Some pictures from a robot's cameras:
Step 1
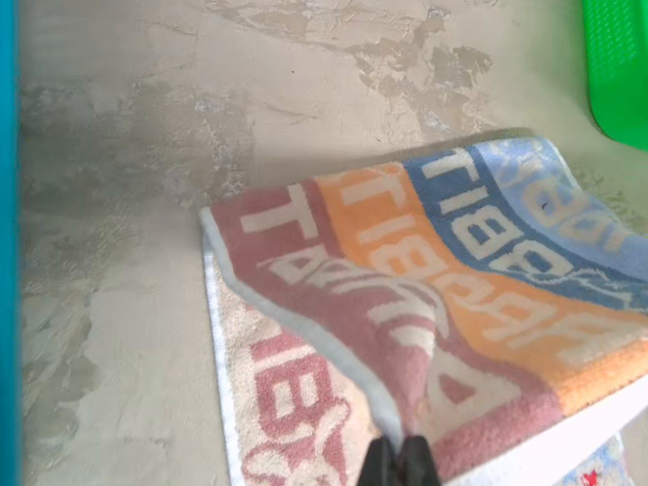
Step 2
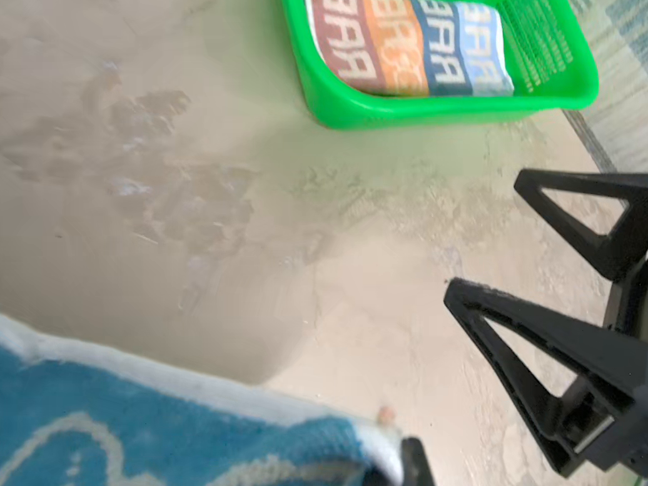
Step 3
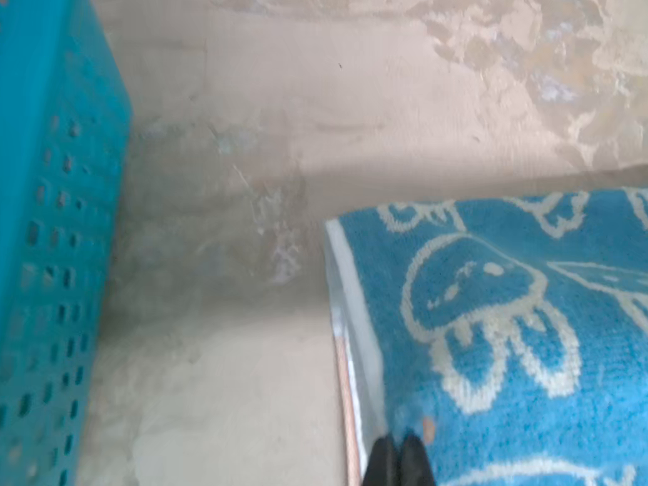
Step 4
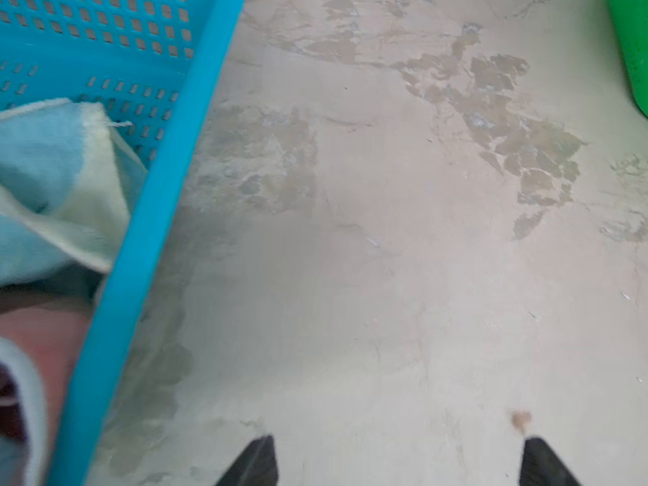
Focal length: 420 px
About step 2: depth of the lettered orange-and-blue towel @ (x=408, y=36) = 43.6 cm
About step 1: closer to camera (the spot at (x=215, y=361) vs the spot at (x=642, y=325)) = the spot at (x=642, y=325)
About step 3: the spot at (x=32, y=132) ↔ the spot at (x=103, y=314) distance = 11.8 cm
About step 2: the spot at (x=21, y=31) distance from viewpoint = 35.4 cm
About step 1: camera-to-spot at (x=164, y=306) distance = 26.2 cm
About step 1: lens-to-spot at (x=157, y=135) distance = 27.8 cm
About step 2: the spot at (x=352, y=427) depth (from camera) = 10.1 cm
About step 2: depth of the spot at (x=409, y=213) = 42.0 cm
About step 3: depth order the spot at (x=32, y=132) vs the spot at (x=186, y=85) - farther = the spot at (x=186, y=85)
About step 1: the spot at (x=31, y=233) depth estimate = 25.8 cm
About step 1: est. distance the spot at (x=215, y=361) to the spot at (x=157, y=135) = 13.2 cm
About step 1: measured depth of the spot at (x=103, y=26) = 28.4 cm
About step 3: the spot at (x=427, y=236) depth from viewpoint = 15.3 cm
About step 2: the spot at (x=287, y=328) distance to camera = 35.7 cm
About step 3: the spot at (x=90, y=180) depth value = 16.6 cm
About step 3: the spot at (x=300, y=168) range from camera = 20.3 cm
